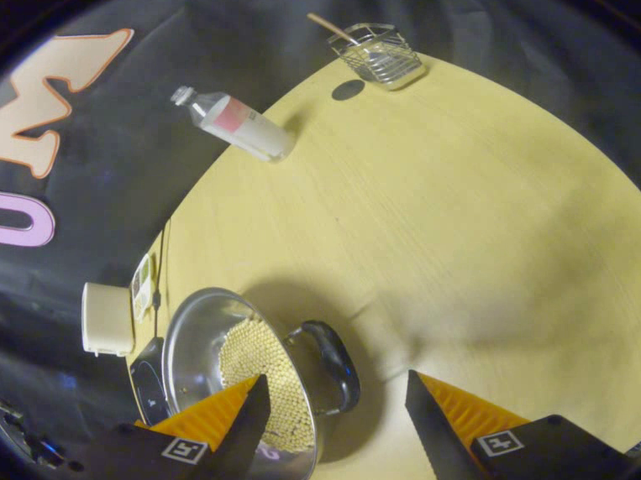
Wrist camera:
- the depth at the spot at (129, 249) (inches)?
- About 24.0 inches.
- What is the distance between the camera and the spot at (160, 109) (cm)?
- 38.1 centimeters from the camera.
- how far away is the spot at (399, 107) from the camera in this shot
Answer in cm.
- It's roughly 29.4 centimeters from the lens.
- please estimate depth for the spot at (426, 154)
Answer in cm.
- Estimated at 25.2 centimeters.
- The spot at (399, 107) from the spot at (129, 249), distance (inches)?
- My estimate is 28.6 inches.
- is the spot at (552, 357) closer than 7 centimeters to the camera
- No
